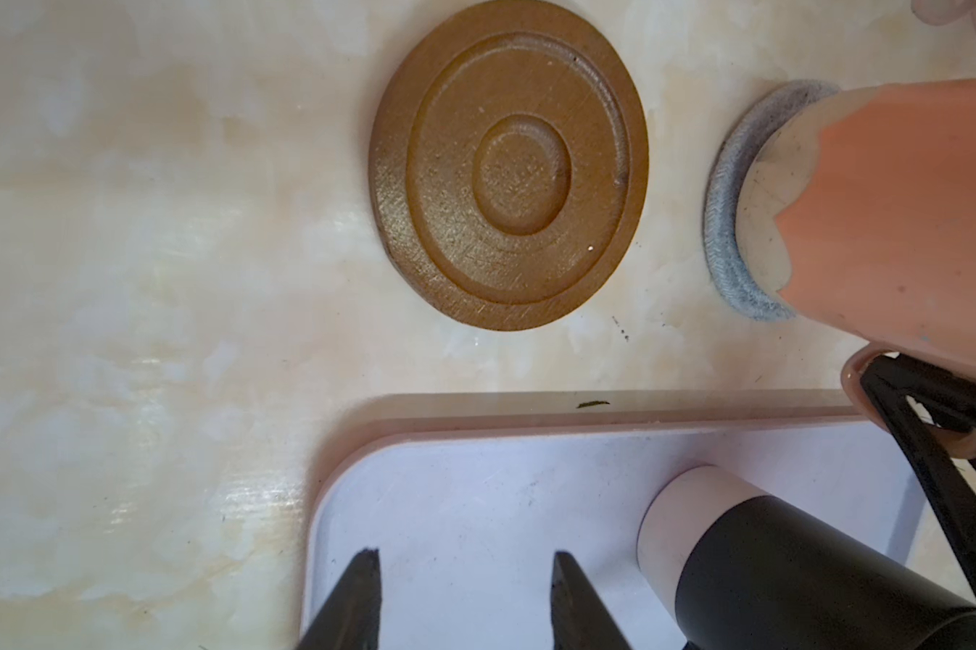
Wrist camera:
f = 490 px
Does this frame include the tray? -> yes
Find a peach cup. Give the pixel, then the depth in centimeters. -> (932, 201), 15 centimetres
